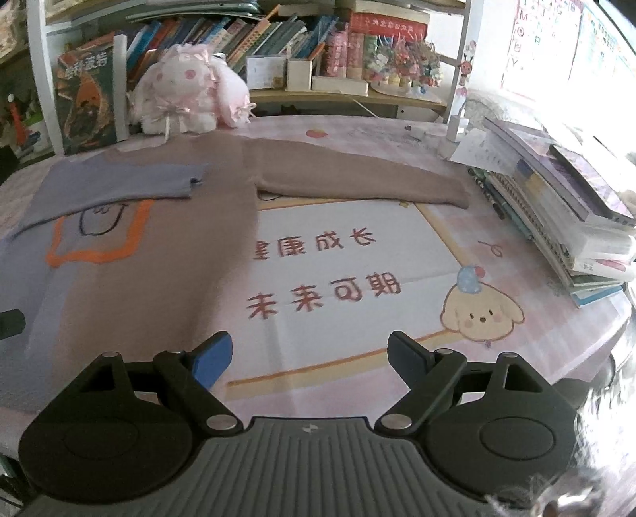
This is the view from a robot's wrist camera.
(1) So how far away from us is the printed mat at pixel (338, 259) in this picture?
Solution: Seen from the camera, the printed mat at pixel (338, 259) lies at a depth of 27.5cm.
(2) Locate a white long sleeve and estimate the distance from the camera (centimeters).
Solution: I can't find the white long sleeve in this picture.
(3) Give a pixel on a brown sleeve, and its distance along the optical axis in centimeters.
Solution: (358, 183), 36.6cm
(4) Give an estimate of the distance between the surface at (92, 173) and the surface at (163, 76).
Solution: The distance of the surface at (92, 173) from the surface at (163, 76) is about 20.4cm.
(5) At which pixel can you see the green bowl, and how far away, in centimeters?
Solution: This image doesn't seem to have a green bowl in it.
